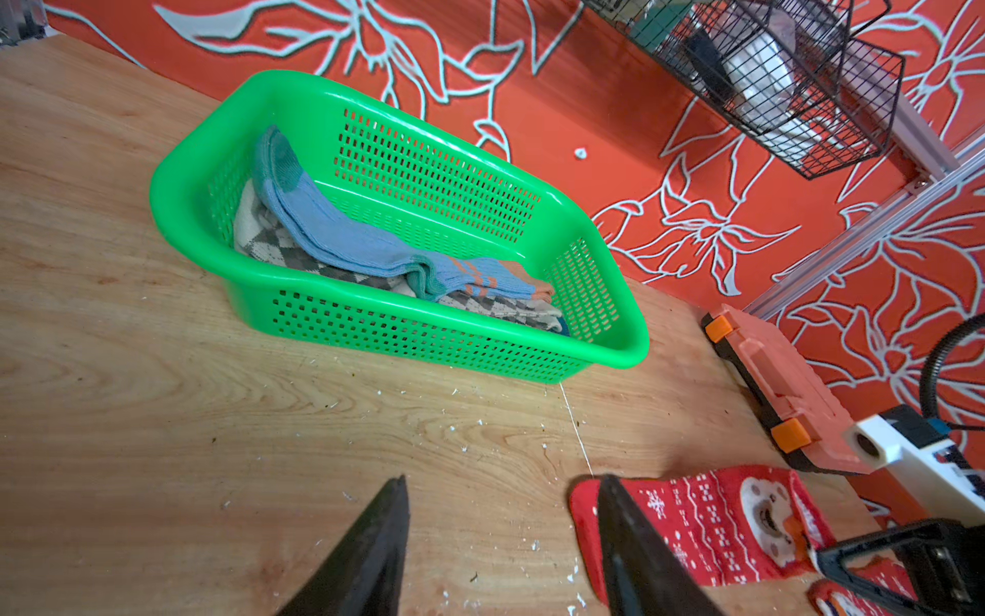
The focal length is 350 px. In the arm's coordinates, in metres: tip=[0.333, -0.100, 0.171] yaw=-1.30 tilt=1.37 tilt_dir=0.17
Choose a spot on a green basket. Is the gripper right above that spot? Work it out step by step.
Green basket: at (415, 183)
Spot straight below the gripper: (362, 610)
Error right in the picture ≈ -0.057 m (as if seen from straight overhead; perspective puts the point's pixel right of the landing spot)
Error up in the picture ≈ 0.350 m
Picture right, in the arm's axes = (cos(yaw), sin(yaw)) = (cos(-1.30), sin(-1.30)) = (0.267, -0.964)
Picture up, in the arm's axes = (-sin(yaw), cos(yaw)) = (0.964, 0.267)
Move = error right × picture right + error up × picture up = -0.057 × (0.267, -0.964) + 0.350 × (0.964, 0.267) = (0.322, 0.148) m
Goal = tip + move = (0.333, -0.100) + (0.322, 0.148) = (0.655, 0.048) m
Length of the move = √(0.322² + 0.148²) = 0.354 m
Lined up (within 0.02 m)? 0.354 ≥ 0.02, so no
